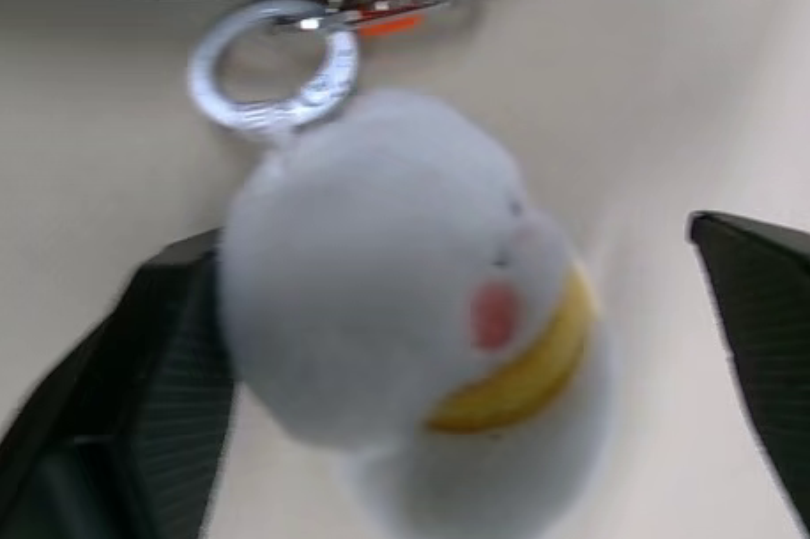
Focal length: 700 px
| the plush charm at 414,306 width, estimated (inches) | 1.6 |
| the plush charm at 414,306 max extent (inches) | 2.5 |
